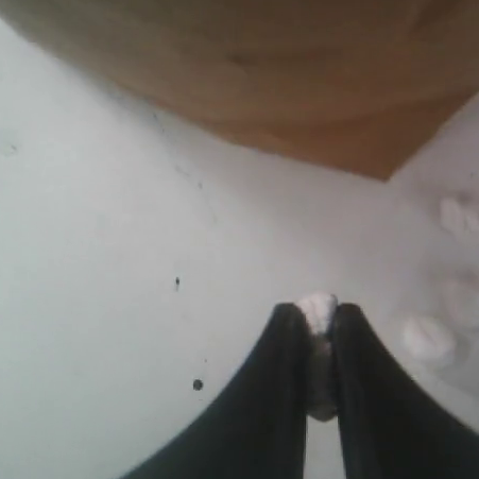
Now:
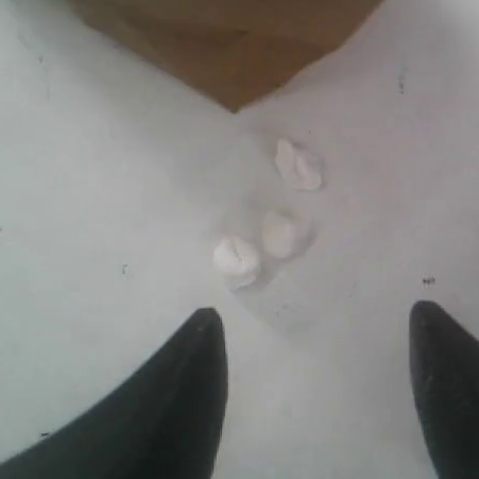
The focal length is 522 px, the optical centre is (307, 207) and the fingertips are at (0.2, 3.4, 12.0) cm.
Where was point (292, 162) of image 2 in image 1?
[462, 219]
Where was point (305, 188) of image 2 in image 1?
out of view
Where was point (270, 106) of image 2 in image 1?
[421, 160]
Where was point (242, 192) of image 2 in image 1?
[414, 264]
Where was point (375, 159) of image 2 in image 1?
out of view
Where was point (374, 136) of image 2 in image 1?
out of view
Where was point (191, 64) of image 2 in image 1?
[333, 152]
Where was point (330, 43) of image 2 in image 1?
[475, 85]
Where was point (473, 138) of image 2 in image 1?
out of view
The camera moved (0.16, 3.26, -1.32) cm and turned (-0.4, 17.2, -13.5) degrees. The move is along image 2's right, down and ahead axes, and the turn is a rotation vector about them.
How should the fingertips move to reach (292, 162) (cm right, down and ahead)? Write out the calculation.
Match in image 1: (462, 219)
Lens distortion: small
Without the rotation = (462, 219) rotated by (0.4, -17.2, 13.5) degrees = (296, 231)
Disparity in y = 231 - 162 = 69 px
Pixels from centre = 231 - 207 = 24 px
Depth = (focal length * move down - pixels from centre * move ahead) / disparity = (522 * 3.26 - 24 * (-1.32)) / 69 = (1701.72 - (-31.68)) / 69 = 1733.4 / 69 = 25.1 cm
Right of the camera = (x - centre x) * depth / focal length = (292 - 307) * 25.1 / 522 = -0.7 cm
Down from the camera = (y - centre y) * depth / focal length = (162 - 207) * 25.1 / 522 = -2.2 cm
Offset = (right, down, depth) - fingertips = (-0.7, -2.2, 25.1) - (0.2, 3.4, 12.0) = (-0.9, -5.6, 13.1) cm
Between the fingers? no
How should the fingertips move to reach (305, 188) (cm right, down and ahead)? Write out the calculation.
Match in image 1: out of view, so can't triangulate
Depth by eye: about 26.0 cm
Right of the camera = (x - centre x) * depth / focal length = (305 - 307) * 26.0 / 522 = -0.1 cm
Down from the camera = (y - centre y) * depth / focal length = (188 - 207) * 26.0 / 522 = -0.9 cm
Offset = (right, down, depth) - fingertips = (-0.1, -0.9, 26.0) - (0.2, 3.4, 12.0) = (-0.3, -4.3, 14.0) cm
Between the fingers? no
